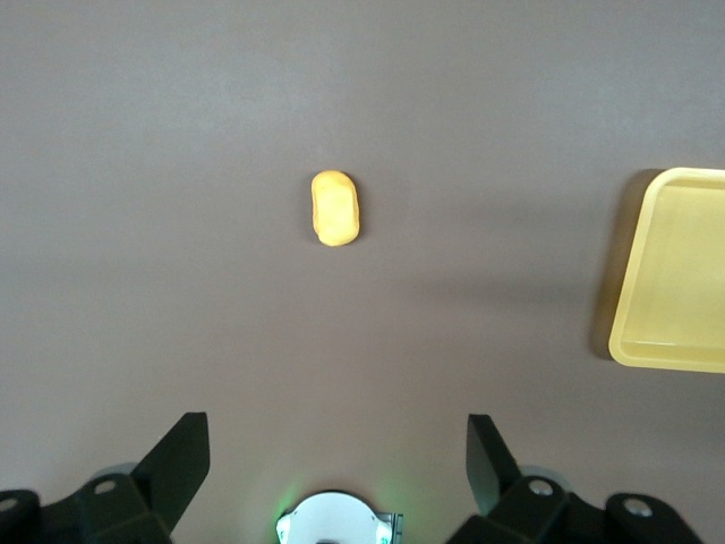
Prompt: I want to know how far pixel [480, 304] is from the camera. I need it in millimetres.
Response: 596 millimetres

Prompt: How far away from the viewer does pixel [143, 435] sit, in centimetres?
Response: 68.8 centimetres

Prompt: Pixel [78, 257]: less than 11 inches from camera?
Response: no

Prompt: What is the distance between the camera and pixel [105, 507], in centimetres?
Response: 9.7 centimetres

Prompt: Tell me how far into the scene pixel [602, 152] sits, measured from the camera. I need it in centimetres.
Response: 53.4 centimetres

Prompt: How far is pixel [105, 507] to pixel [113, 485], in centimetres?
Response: 0.9 centimetres

